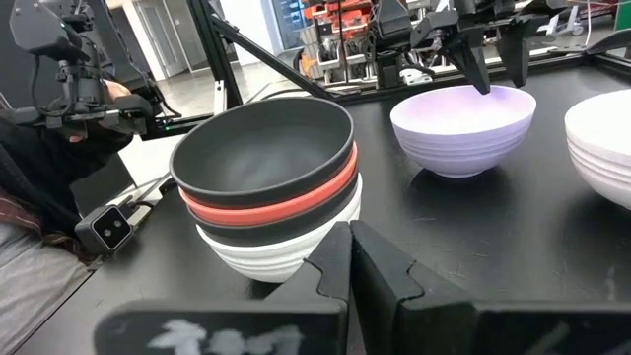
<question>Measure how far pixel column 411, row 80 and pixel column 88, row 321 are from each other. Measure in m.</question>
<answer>0.630 m</answer>
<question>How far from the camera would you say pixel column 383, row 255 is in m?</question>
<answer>0.077 m</answer>
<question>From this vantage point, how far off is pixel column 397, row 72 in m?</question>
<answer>0.652 m</answer>
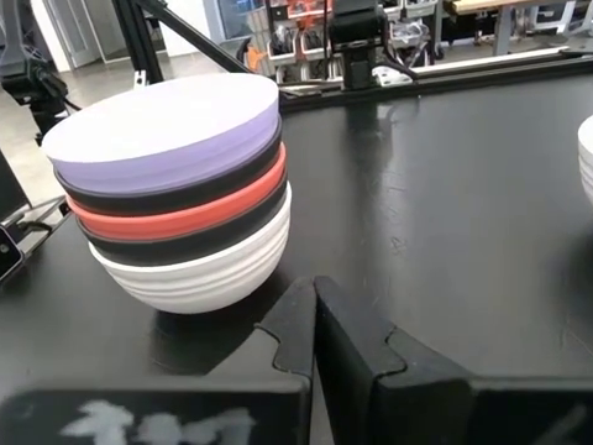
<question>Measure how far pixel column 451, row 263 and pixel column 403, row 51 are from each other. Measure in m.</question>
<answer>2.001 m</answer>
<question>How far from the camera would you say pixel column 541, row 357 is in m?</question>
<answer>0.226 m</answer>
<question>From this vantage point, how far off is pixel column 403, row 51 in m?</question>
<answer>2.042 m</answer>
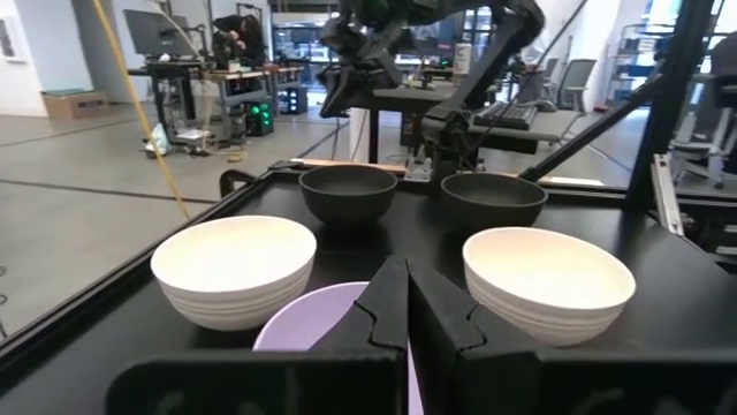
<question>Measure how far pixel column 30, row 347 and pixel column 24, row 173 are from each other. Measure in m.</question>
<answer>4.332 m</answer>
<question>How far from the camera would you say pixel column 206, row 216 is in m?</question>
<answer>0.589 m</answer>
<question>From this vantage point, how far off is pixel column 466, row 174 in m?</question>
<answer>0.628 m</answer>
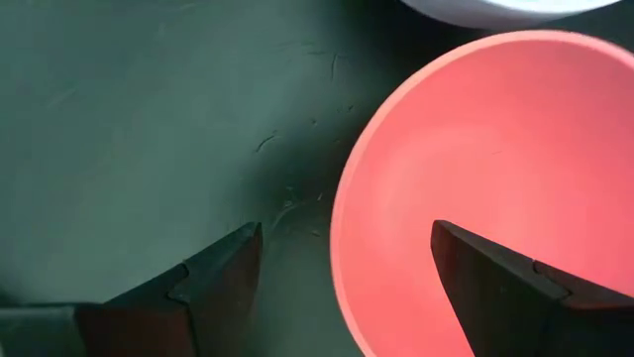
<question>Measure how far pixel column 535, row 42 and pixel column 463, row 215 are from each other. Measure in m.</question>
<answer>0.097 m</answer>
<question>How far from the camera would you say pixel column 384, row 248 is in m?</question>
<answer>0.180 m</answer>
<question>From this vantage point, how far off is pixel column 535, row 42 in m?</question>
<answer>0.130 m</answer>
